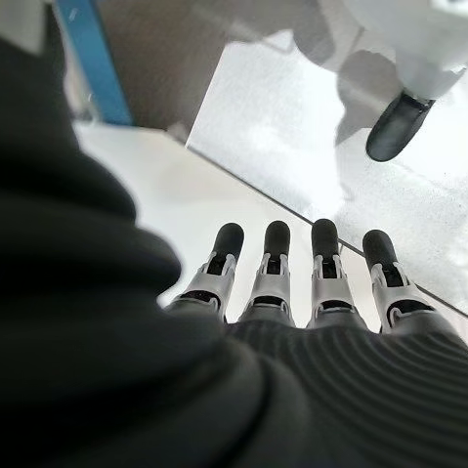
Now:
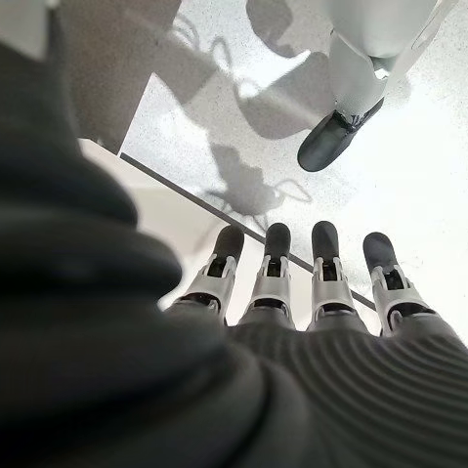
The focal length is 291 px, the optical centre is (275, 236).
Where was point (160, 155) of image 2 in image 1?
[223, 147]
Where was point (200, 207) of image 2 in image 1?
[262, 196]
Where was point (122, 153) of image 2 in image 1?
[189, 145]
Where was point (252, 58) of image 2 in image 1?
[315, 44]
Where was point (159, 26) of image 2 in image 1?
[225, 19]
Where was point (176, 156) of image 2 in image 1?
[238, 147]
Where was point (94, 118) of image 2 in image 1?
[163, 113]
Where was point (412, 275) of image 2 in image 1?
out of view
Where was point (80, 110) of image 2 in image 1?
[151, 106]
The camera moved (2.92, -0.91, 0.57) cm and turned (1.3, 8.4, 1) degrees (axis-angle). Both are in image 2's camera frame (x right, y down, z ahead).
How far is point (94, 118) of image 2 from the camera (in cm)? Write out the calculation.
Same point in image 1: (163, 113)
Lens distortion: small
With the camera's turn undone = (163, 113) rotated by (-1.3, -8.4, -1) degrees = (110, 115)
Parallax in x = 110 − 94 = 16 px
Pixels from centre = 110 − 275 = -165 px
Depth = (focal length × move right − pixels from centre × move ahead) / parallax = (291 × 2.92 − (-165) × 0.57) / 16 = (849.72 − (-94.05)) / 16 = 943.77 / 16 = 59.0 cm
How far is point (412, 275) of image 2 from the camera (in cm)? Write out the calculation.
Same point in image 1: out of view, so can't triangulate
Depth by eye ≈ 54.7 cm
